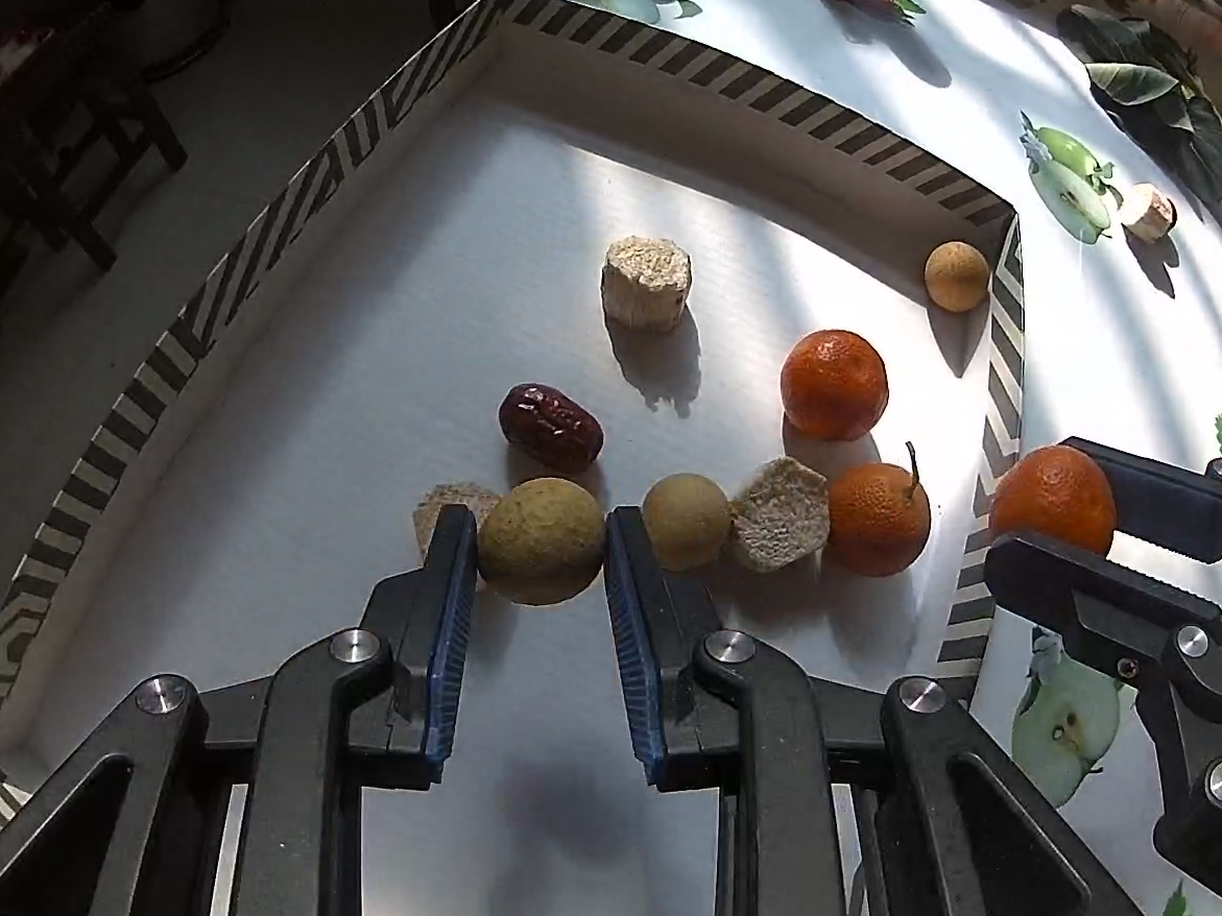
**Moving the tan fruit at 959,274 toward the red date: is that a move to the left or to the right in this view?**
left

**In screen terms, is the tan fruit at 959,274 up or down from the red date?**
up

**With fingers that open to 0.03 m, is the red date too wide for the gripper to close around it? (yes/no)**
no

